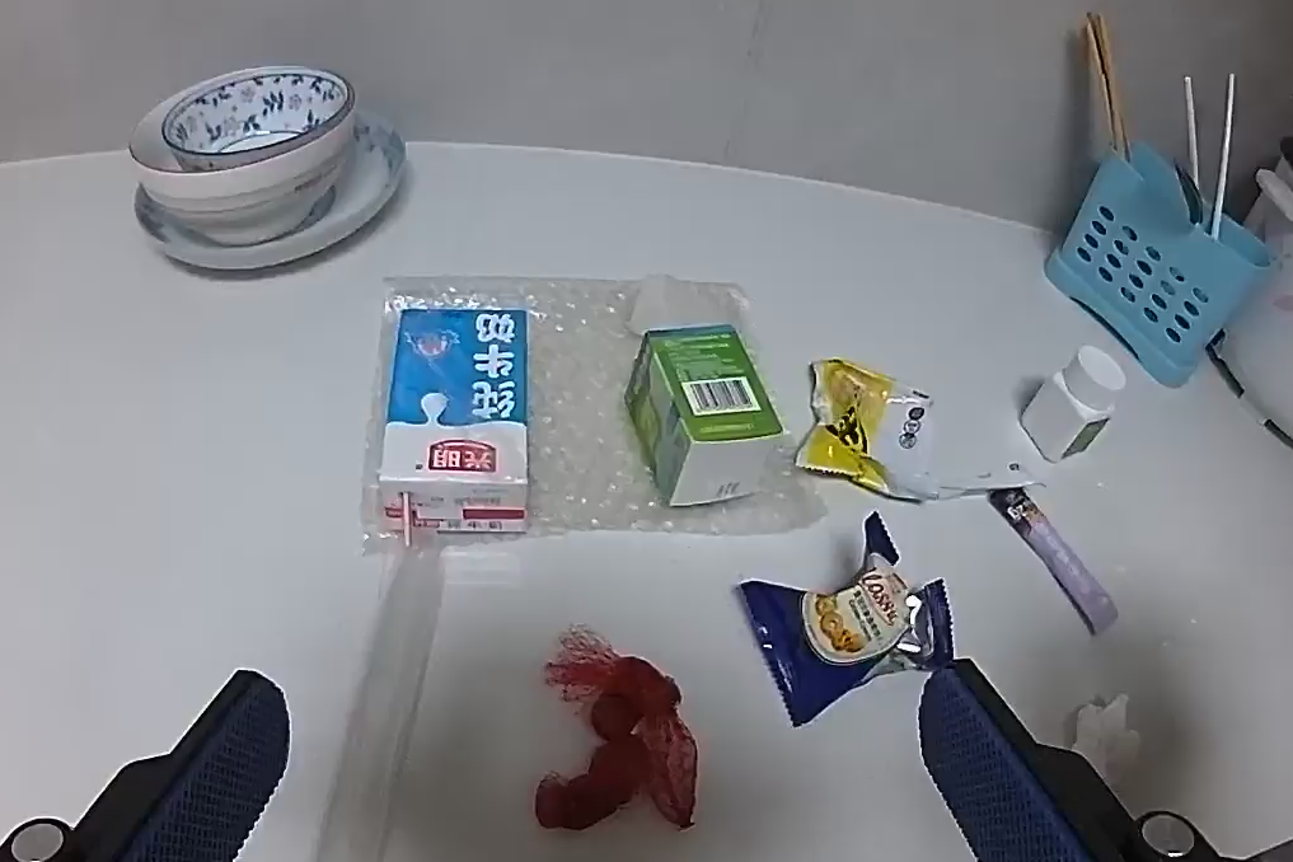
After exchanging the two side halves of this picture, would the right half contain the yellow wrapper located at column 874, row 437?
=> no
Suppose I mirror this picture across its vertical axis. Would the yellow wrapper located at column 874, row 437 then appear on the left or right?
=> left
